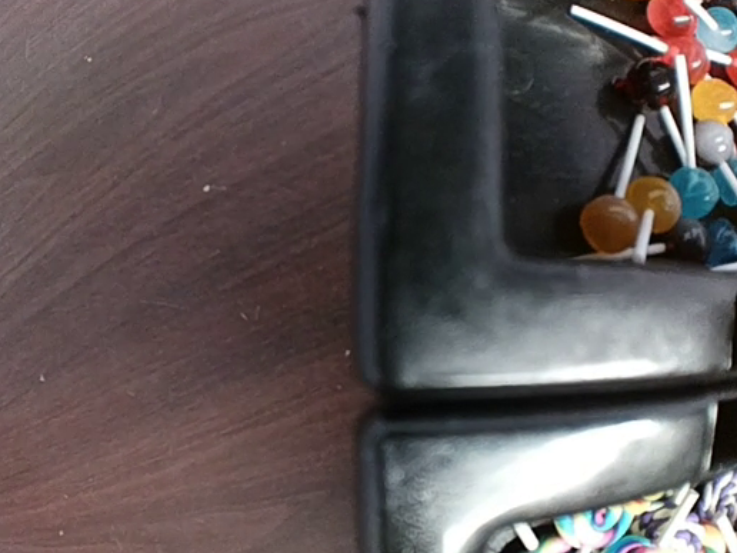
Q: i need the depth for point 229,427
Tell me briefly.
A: The distance from the camera to point 229,427 is 19.0 cm.
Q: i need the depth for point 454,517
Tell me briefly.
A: The distance from the camera to point 454,517 is 4.0 cm.
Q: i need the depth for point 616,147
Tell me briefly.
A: The distance from the camera to point 616,147 is 11.7 cm.
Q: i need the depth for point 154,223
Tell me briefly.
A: The distance from the camera to point 154,223 is 19.8 cm.
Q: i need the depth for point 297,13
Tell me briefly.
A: The distance from the camera to point 297,13 is 19.4 cm.
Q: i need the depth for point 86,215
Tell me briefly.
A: The distance from the camera to point 86,215 is 20.3 cm.
